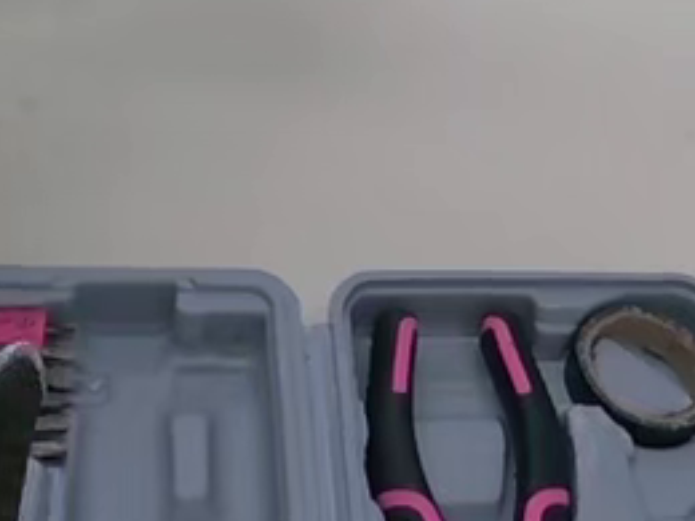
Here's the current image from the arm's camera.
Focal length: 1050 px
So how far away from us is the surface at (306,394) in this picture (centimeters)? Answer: about 26.4 centimeters
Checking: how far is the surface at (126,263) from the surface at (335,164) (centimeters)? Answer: about 7.9 centimeters
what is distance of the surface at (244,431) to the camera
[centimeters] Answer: about 26.4 centimeters
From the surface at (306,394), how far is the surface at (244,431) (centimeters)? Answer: about 1.8 centimeters
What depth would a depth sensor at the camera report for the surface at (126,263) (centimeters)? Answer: about 30.9 centimeters
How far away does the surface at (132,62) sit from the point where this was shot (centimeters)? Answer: about 37.0 centimeters
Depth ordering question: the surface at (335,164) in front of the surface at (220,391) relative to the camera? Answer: no
